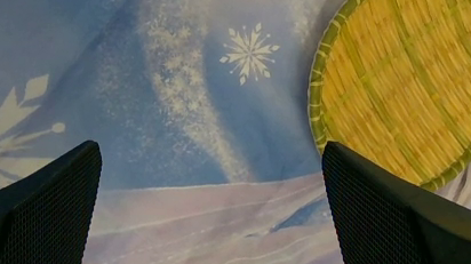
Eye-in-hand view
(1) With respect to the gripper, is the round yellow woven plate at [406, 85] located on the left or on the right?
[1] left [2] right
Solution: [2] right
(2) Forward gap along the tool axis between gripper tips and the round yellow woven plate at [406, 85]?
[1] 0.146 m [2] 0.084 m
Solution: [1] 0.146 m
